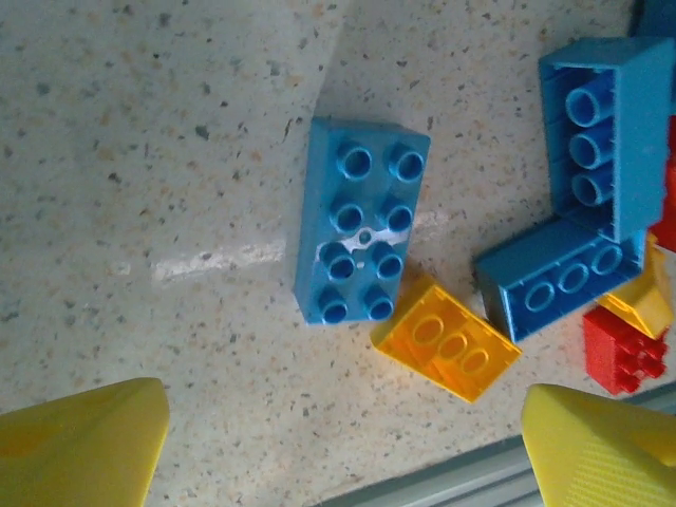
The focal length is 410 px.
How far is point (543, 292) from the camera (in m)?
0.162
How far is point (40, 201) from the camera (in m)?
0.113
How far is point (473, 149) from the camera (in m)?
0.147
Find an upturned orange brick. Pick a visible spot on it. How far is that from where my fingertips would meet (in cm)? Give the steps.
Where the fingertips would meet: at (343, 404), depth ~ 9.3 cm
Upturned orange brick: at (445, 341), depth ~ 15.6 cm
Forward = object depth - fingertip depth = 15.6 - 9.3 = 6.3 cm
Right of the fingertips ~ 4.0 cm
Down from the fingertips ~ 0.0 cm
Distance = sqrt(forward**2 + right**2 + down**2) = sqrt(6.3**2 + 4.0**2 + 0.0**2) = 7.5 cm
